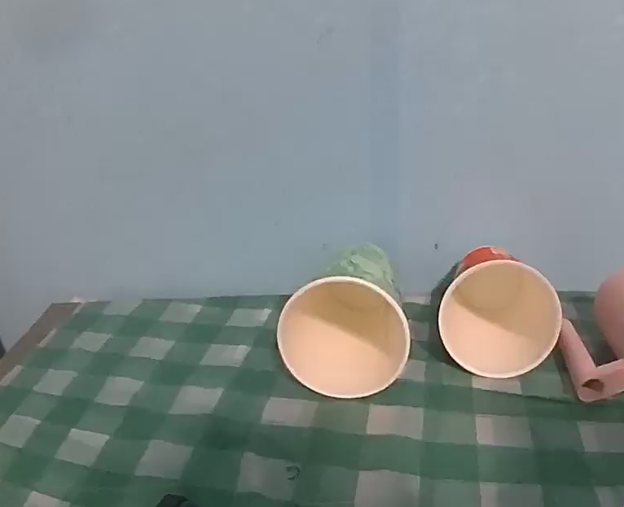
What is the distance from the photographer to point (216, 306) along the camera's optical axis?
0.464 m

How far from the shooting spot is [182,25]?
394 millimetres

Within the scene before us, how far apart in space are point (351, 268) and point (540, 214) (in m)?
0.201

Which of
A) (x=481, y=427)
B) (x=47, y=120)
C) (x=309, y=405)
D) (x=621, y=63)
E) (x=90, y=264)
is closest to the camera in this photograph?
(x=481, y=427)

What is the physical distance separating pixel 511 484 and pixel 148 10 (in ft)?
1.504

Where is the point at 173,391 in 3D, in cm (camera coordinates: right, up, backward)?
(-10.3, -9.6, -34.5)

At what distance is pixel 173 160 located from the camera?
44.2 centimetres

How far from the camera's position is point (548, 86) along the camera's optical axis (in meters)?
0.374

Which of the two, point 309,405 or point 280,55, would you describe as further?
point 280,55

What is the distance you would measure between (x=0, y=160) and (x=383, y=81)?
1.305ft

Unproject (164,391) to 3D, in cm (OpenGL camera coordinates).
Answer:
(-11.1, -9.5, -34.7)

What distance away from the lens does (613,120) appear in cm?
37.3

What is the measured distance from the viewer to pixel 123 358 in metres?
0.391

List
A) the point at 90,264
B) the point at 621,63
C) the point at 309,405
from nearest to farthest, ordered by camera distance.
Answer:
the point at 309,405, the point at 621,63, the point at 90,264

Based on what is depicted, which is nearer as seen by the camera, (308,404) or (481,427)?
(481,427)

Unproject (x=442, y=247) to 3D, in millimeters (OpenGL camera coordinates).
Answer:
(117, 7, -443)

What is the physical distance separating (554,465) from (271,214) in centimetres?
31.1

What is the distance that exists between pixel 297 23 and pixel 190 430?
1.045 ft

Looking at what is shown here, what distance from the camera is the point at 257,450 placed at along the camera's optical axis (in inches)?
11.21

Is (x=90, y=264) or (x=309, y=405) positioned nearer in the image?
(x=309, y=405)

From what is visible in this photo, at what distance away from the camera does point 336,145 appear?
1.380 ft

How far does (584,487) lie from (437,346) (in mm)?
168

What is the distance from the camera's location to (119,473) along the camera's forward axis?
272 millimetres
